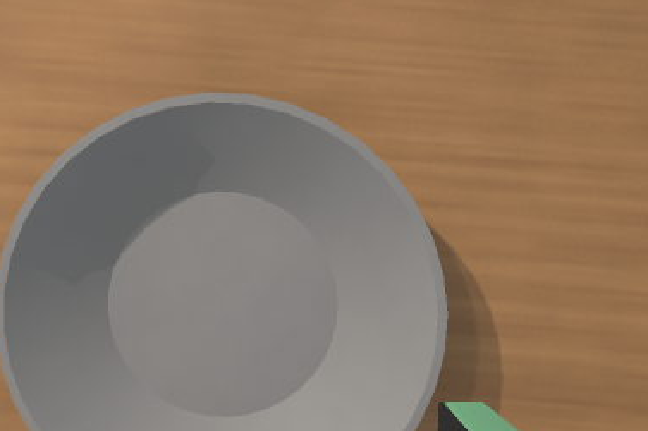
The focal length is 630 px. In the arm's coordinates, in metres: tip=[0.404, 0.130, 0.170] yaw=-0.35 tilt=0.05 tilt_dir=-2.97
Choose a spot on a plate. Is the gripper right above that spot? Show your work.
Plate: pixel (220, 296)
Going straight down, the gripper lands at: (234, 309)
Gap right in the picture ~ -0.005 m
Gap up in the picture ~ 0.005 m
Picture right, in the arm's axes = (cos(yaw), sin(yaw)) = (cos(-0.35), sin(-0.35)) = (0.939, -0.343)
Picture up, in the arm's axes = (-sin(yaw), cos(yaw)) = (0.343, 0.939)
Move = gap right * picture right + gap up * picture up = -0.005 * (0.939, -0.343) + 0.005 * (0.343, 0.939) = (-0.003, 0.006) m
New position = tip + move = (0.404, 0.130) + (-0.003, 0.006) = (0.401, 0.136) m
Length of the move = sqrt((-0.003)**2 + 0.006**2) = 0.007 m
Lined up (within 0.02 m)? 0.007 < 0.02, so yes
